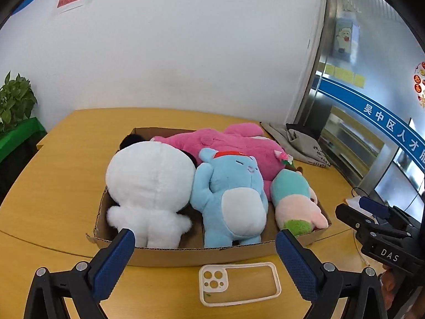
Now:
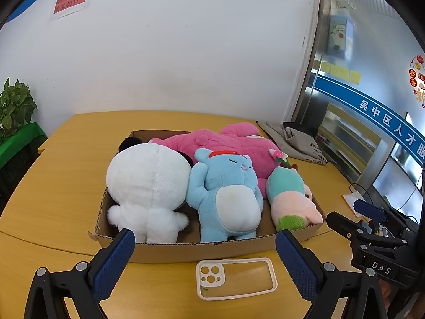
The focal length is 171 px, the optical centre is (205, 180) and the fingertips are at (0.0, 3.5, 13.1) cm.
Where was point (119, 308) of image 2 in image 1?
[120, 312]
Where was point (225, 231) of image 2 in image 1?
[229, 235]
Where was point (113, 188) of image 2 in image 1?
[113, 188]
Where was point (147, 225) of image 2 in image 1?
[148, 227]
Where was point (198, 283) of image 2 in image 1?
[201, 288]
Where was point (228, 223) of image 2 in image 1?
[234, 227]
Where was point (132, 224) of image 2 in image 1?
[133, 225]
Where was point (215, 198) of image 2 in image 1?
[220, 200]
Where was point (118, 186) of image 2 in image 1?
[119, 185]
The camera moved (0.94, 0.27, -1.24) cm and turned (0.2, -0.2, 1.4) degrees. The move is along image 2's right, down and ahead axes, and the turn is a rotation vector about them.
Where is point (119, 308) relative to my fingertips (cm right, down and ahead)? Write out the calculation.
Match in image 1: (120, 312)
Lens distortion: too large to triangulate
Depth by eye ≈ 18.2 cm
Right of the camera ≈ -13.1 cm
Down from the camera ≈ 19.9 cm
Offset = (right, down, depth) - fingertips = (-13.1, 19.9, 18.2) - (0.0, 3.5, 13.1) = (-13.1, 16.4, 5.1) cm
Would closing now pinch that exact spot? no
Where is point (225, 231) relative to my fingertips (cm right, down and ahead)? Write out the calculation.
Match in image 1: (229, 235)
Lens distortion: small
With the camera's turn undone = (229, 235) rotated by (-0.2, 0.2, -1.4) degrees = (231, 235)
Parallax in x = 231 - 225 = 6 px, too small to triangulate
Depth by eye ≈ 26.6 cm
Right of the camera ≈ 3.2 cm
Down from the camera ≈ 8.3 cm
Offset = (right, down, depth) - fingertips = (3.2, 8.3, 26.6) - (0.0, 3.5, 13.1) = (3.2, 4.8, 13.5) cm
Would closing now pinch that exact spot? no
